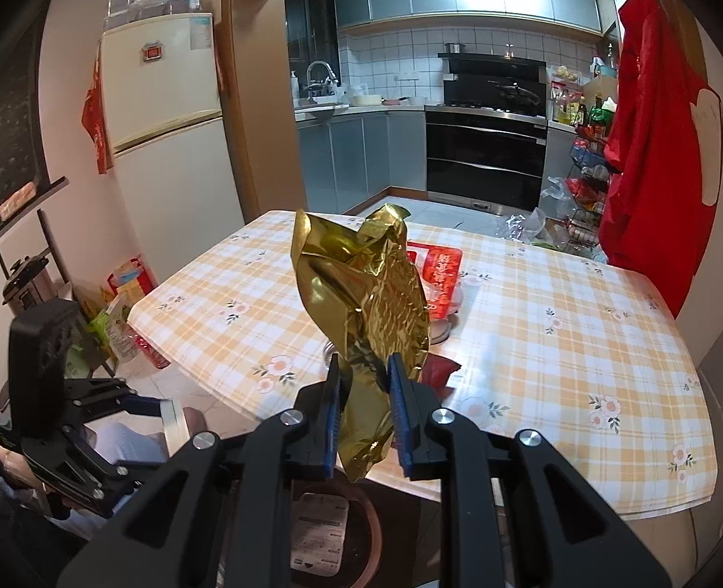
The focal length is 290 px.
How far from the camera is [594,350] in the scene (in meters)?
0.340

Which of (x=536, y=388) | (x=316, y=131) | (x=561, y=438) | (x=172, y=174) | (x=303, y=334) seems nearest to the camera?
(x=561, y=438)

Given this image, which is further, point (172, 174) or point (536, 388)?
point (172, 174)

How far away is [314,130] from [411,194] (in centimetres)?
109.8

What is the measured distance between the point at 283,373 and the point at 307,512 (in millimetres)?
295

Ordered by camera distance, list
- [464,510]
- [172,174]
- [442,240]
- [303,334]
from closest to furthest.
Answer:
[464,510] → [303,334] → [442,240] → [172,174]

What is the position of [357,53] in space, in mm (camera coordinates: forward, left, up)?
(2124, 55, 2414)

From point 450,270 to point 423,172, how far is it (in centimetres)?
197.7

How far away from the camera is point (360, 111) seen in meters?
1.634

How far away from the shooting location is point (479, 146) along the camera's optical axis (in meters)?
1.733

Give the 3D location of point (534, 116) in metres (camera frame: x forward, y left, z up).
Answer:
(1.513, -1.261, 1.298)

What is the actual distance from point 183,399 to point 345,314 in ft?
3.581

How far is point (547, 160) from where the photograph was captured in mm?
1479

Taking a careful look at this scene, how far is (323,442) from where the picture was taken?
0.072 metres

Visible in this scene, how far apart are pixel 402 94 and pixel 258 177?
77.98 inches

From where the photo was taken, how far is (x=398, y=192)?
229.3 cm

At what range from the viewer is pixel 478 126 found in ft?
5.373

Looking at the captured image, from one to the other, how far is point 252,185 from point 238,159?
0.136 metres

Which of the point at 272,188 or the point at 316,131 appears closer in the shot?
the point at 272,188

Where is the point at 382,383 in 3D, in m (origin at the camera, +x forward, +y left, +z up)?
(0.124, -0.009, -0.040)

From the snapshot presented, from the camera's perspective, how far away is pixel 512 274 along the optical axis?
519 mm

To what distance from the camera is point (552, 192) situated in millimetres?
1255
